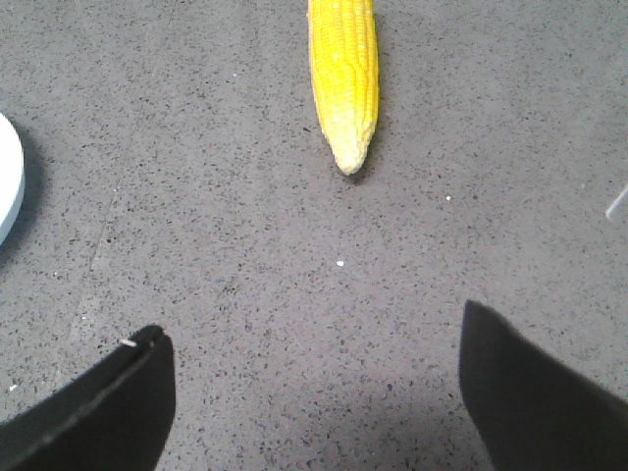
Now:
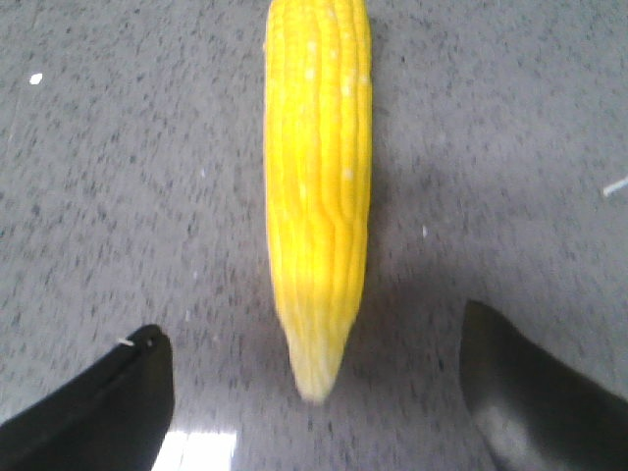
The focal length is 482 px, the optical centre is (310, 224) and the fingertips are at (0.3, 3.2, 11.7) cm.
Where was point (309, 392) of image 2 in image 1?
[347, 165]
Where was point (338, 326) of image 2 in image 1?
[362, 124]
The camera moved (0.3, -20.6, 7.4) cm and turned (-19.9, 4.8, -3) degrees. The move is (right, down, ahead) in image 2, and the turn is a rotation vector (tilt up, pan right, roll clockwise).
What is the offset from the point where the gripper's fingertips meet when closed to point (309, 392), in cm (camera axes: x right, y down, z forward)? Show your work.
Same point in image 1: (347, 165)
Lens distortion: small
Corrected for the turn = (347, 165) rotated by (19.9, -4.8, 3) degrees = (316, -19)
Shift in y = -19 - 392 = -411 px
Pixels from centre = -19 - 224 = -243 px
Depth = (focal length * move down - pixels from centre * move ahead) / shift = (482 * (-20.6) - (-243) * 7.4) / (-411) = (-9929.2 - (-1798.2)) / (-411) = -8131 / (-411) = 19.8 cm
Right of the camera = (x - centre x) * depth / focal length = (309 - 310) * 19.8 / 482 = 0.0 cm
Down from the camera = (y - centre y) * depth / focal length = (392 - 224) * 19.8 / 482 = 6.9 cm
From the fingertips = (right, down, depth) - fingertips = (0.0, 6.9, 19.8) - (0.3, 3.2, 11.7) = (-0.3, 3.7, 8.1) cm
Would the fingertips close on that exact spot? no
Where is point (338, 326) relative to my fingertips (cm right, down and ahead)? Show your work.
Same point in image 1: (362, 124)
Lens distortion: small
Corrected for the turn = (362, 124) rotated by (19.9, -4.8, 3) degrees = (336, -69)
Shift in y = -69 - 326 = -395 px
Pixels from centre = -69 - 224 = -293 px
Depth = (focal length * move down - pixels from centre * move ahead) / shift = (482 * (-20.6) - (-293) * 7.4) / (-395) = (-9929.2 - (-2168.2)) / (-395) = -7761 / (-395) = 19.6 cm
Right of the camera = (x - centre x) * depth / focal length = (338 - 310) * 19.6 / 482 = 1.1 cm
Down from the camera = (y - centre y) * depth / focal length = (326 - 224) * 19.6 / 482 = 4.1 cm
From the fingertips = (right, down, depth) - fingertips = (1.1, 4.1, 19.6) - (0.3, 3.2, 11.7) = (0.8, 0.9, 7.9) cm
Would the fingertips close on that exact spot? no
